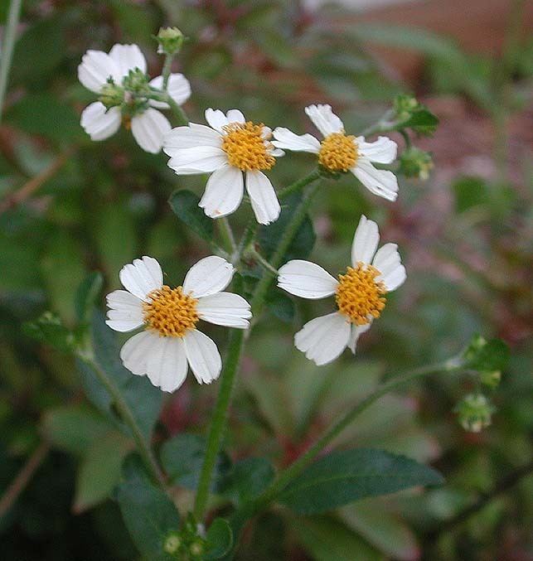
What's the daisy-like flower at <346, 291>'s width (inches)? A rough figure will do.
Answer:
1in
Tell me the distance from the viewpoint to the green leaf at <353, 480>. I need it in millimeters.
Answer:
243mm
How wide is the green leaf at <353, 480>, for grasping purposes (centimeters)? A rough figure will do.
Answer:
1cm
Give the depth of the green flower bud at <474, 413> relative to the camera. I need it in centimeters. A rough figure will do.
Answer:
26cm
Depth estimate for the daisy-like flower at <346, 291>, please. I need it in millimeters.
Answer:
227mm
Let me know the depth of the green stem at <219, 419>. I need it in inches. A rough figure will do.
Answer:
9in
